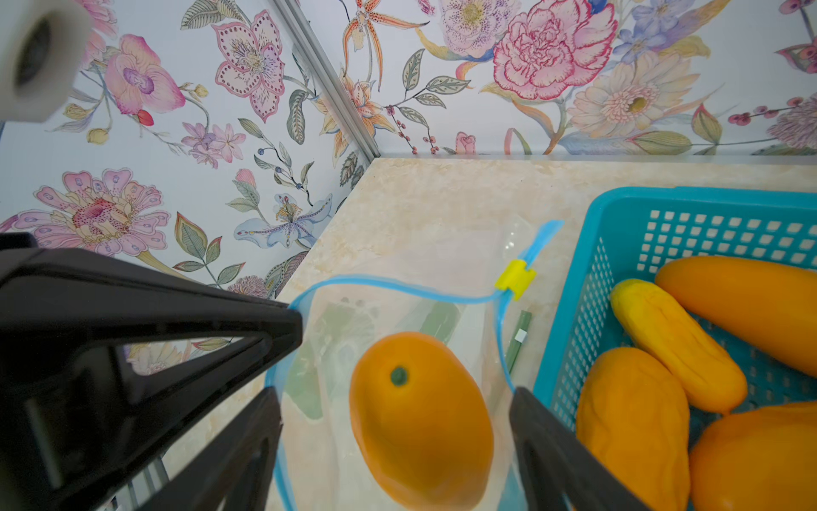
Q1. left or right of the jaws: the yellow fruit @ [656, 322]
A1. right

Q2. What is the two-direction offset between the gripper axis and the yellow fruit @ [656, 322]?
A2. 9 inches right, 3 inches down

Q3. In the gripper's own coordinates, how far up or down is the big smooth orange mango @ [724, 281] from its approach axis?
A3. 2 inches down

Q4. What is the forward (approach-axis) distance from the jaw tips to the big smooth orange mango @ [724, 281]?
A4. approx. 6 inches

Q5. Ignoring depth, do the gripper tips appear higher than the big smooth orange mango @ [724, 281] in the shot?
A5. no

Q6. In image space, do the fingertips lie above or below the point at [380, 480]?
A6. above

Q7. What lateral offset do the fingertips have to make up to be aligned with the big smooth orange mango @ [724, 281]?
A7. 11 inches right

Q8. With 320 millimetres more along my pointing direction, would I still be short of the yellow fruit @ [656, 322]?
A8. no

